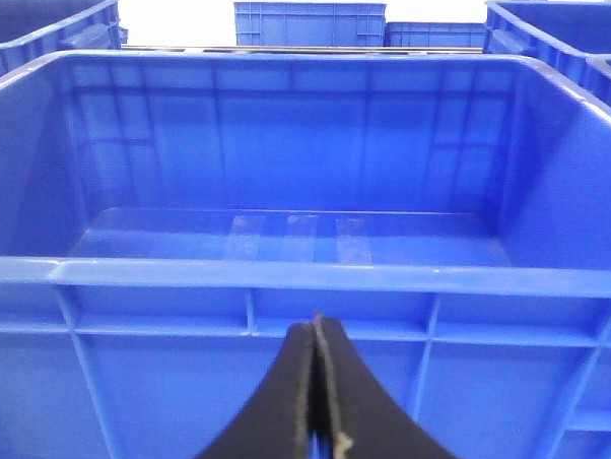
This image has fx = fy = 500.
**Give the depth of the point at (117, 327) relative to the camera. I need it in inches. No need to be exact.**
7 in

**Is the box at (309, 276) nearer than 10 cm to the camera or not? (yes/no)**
No

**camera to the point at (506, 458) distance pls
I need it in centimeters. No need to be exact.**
23 cm

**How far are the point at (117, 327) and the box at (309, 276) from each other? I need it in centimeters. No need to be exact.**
8 cm

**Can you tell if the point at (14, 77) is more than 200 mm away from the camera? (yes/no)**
Yes

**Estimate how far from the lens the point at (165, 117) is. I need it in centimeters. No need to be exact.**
45 cm

